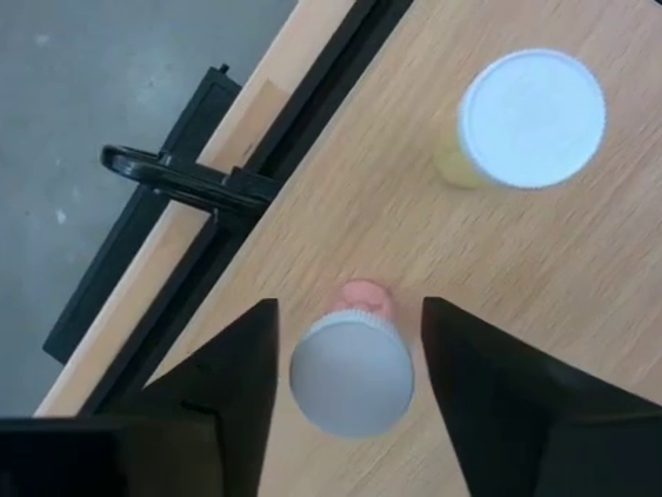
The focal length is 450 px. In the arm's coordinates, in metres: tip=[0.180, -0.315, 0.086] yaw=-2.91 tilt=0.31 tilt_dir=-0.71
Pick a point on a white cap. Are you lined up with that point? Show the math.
White cap: at (531, 124)
Going straight down, the gripper lands at: (361, 321)
Offset right in the image ≈ 0.033 m
Offset up in the image ≈ 0.044 m
Image right, in the arm's axes = (cos(yaw), sin(yaw)) = (cos(-2.91), sin(-2.91)) = (-0.973, -0.230)
Image up, in the arm's axes = (-sin(yaw), cos(yaw)) = (0.230, -0.973)
Move = offset right × image right + offset up × image up = 0.033 × (-0.973, -0.230) + 0.044 × (0.230, -0.973) = (-0.022, -0.050) m
New position = tip + move = (0.180, -0.315) + (-0.022, -0.050) = (0.158, -0.365) m
Length of the move = √((-0.022)² + (-0.050)²) = 0.055 m
Lined up (within 0.02 m)? 0.055 ≥ 0.02, so no
